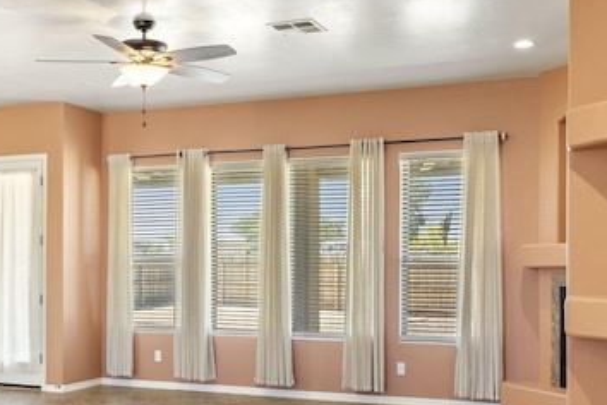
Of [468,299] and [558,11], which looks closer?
[558,11]

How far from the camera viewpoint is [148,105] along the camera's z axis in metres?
8.85

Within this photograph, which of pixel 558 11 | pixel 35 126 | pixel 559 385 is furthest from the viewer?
pixel 35 126

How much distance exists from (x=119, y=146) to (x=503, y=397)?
4810 mm

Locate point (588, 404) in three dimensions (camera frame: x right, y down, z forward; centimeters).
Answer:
(133, 95, 392)

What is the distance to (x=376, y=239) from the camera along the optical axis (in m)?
8.00

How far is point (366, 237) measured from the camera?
8.00m

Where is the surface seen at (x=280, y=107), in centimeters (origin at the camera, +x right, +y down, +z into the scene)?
(-25, -98, 856)

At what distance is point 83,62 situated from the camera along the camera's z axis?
261 inches

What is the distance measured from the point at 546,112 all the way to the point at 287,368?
3.41 m

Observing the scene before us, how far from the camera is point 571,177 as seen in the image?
13.3 ft

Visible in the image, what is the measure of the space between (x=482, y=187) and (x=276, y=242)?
2041 millimetres

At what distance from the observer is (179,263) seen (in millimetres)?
8590

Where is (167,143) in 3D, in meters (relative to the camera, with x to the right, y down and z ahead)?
(-1.49, -0.65, 8.91)

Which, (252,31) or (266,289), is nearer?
(252,31)

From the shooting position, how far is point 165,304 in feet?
28.8

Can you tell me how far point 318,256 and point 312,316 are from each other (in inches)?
24.0

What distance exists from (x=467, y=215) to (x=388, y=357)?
5.11 ft

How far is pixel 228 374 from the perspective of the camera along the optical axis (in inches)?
335

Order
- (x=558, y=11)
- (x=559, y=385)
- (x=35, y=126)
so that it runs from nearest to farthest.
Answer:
(x=558, y=11) < (x=559, y=385) < (x=35, y=126)

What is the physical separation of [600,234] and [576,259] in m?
0.16

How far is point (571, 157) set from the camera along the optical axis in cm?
405

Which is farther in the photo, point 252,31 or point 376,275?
point 376,275
